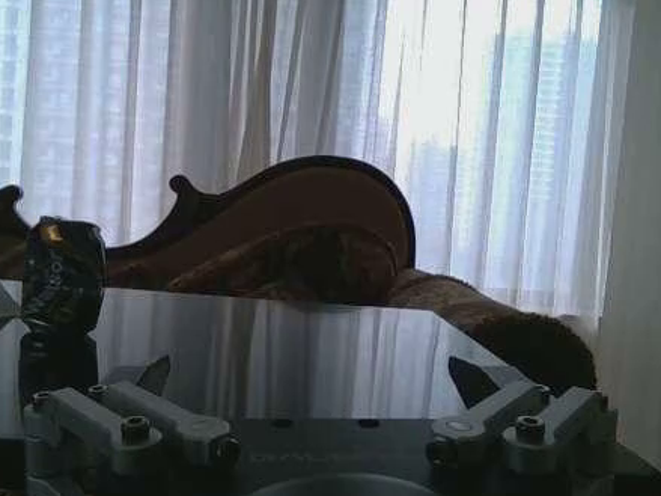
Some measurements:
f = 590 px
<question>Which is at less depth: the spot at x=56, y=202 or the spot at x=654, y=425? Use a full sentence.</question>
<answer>Checking the spot at x=56, y=202 against the spot at x=654, y=425, the one with less depth is the spot at x=654, y=425.</answer>
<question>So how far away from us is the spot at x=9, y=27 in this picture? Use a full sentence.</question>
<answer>Relative to the camera, the spot at x=9, y=27 sits at a depth of 2.32 m.</answer>
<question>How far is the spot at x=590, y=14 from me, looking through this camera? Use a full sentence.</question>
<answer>Measured from the camera, the spot at x=590, y=14 is 2.67 m away.</answer>
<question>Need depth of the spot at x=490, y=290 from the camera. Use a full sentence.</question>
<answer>The spot at x=490, y=290 has a depth from the camera of 2.69 m.</answer>
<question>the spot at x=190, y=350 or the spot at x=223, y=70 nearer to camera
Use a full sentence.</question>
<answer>When the spot at x=190, y=350 and the spot at x=223, y=70 are compared by distance to the camera, the closer is the spot at x=190, y=350.</answer>
